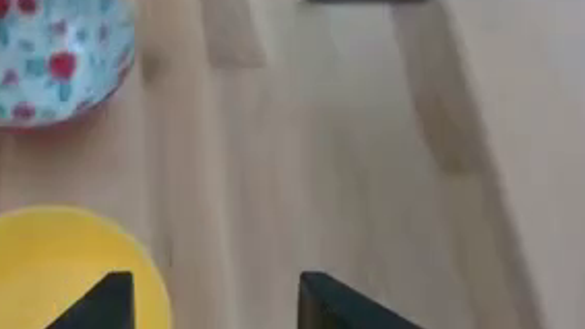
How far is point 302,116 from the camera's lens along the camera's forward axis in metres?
0.435

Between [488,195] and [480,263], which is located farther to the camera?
[480,263]

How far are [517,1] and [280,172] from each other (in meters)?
0.162

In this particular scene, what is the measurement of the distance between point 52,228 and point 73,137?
0.264 feet

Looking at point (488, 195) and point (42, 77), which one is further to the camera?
point (42, 77)

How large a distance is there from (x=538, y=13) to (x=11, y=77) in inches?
10.21

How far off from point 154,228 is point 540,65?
208mm

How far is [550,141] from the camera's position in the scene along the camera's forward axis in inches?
10.90

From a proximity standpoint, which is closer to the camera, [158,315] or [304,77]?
[158,315]

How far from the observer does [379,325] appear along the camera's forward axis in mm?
86

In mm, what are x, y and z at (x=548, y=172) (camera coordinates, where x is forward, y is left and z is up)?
(270, -91, -3)

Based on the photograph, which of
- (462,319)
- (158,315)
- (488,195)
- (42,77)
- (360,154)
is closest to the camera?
(488,195)

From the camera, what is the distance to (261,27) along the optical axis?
46.1 centimetres

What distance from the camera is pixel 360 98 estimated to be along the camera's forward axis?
45.2 cm

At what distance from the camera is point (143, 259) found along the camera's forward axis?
1.054ft

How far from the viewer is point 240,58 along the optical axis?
17.54 inches

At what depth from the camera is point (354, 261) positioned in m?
0.396

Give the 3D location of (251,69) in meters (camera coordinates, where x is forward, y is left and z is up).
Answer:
(0.444, 0.028, 0.062)

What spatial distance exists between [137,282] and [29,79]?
0.130 meters

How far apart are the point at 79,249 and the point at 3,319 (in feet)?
0.180

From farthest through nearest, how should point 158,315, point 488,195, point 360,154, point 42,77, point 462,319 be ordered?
point 360,154 > point 462,319 > point 42,77 > point 158,315 > point 488,195

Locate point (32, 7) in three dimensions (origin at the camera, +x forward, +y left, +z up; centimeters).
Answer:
(37.2, 15.1, 9.2)

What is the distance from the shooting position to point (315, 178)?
0.416 metres
